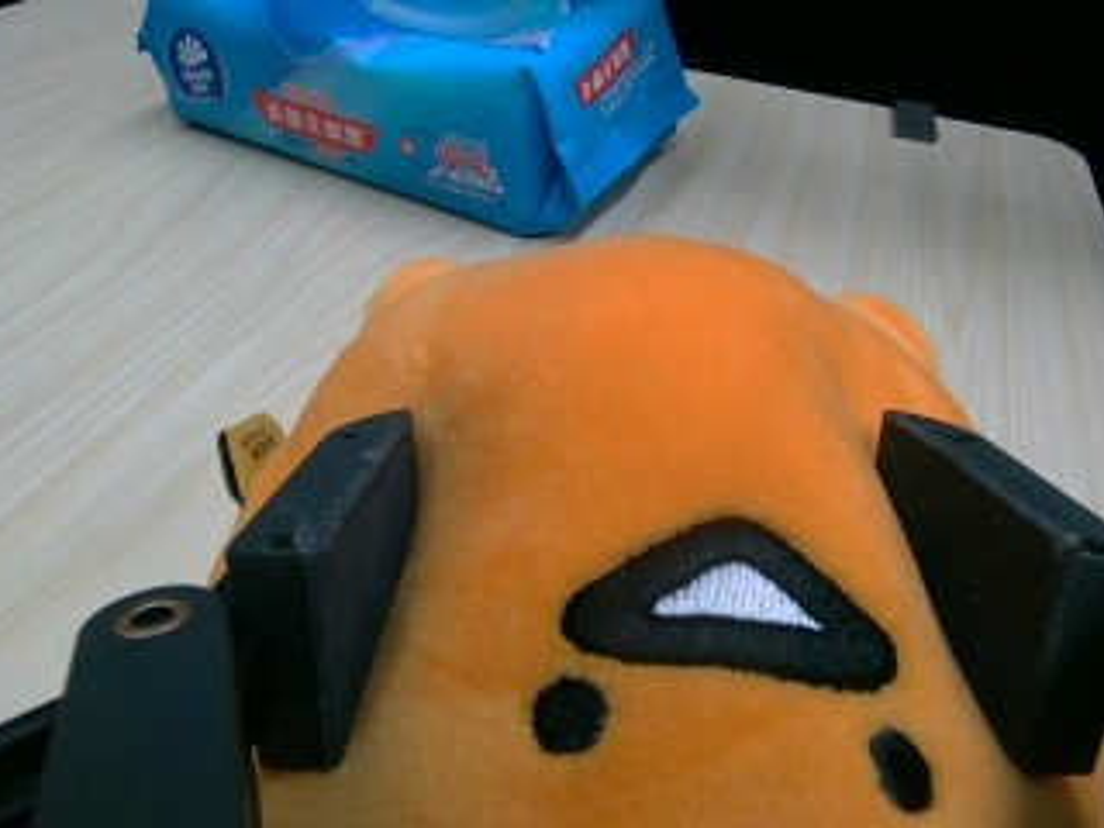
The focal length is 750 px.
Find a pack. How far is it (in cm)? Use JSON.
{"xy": [419, 84], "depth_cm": 25.6}
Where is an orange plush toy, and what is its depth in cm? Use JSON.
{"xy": [643, 519], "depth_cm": 8.3}
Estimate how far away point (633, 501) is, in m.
0.083
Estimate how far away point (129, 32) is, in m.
0.410
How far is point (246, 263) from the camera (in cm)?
25.9
